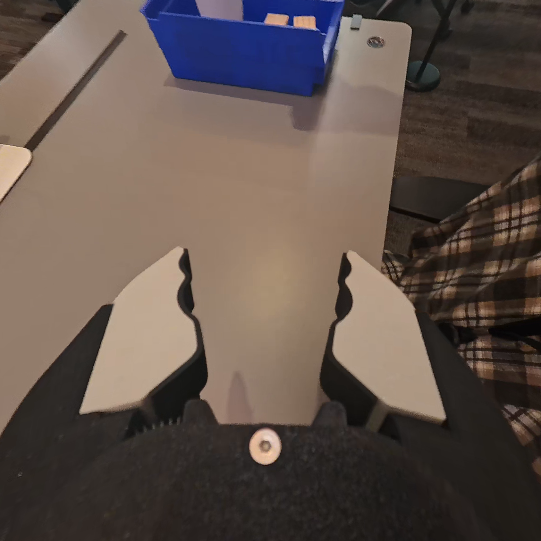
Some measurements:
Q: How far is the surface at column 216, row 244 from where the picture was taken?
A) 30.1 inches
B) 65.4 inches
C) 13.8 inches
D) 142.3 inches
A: C
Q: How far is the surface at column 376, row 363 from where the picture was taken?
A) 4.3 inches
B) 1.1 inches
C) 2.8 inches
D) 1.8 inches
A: C
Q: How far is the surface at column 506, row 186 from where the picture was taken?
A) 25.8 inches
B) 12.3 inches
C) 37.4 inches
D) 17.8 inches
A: B
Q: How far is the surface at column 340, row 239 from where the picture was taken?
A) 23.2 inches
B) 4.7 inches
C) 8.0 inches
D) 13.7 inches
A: D
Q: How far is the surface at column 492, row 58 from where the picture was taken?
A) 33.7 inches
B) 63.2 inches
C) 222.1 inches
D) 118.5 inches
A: B
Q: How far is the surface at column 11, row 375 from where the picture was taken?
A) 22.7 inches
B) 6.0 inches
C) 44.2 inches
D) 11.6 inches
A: D
